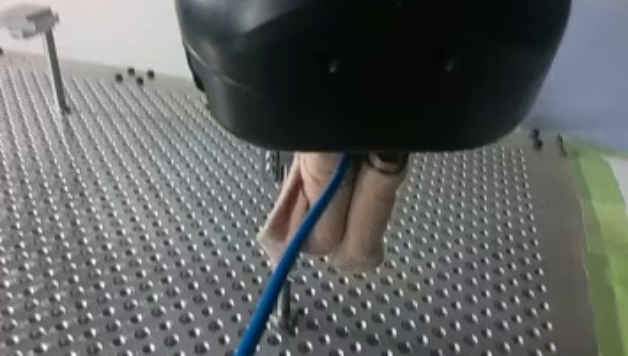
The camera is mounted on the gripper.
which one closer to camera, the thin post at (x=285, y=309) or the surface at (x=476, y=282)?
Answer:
I'd say the thin post at (x=285, y=309).
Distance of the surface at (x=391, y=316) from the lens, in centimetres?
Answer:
Close to 35.8 centimetres.
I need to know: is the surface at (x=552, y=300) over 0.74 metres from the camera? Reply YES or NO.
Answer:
NO
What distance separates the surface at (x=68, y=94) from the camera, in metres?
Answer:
Somewhere near 0.666 metres.
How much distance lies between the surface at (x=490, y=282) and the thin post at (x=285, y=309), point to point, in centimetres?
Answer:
approx 15.9 centimetres
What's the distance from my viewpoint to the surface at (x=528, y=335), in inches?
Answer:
Roughly 13.8 inches.
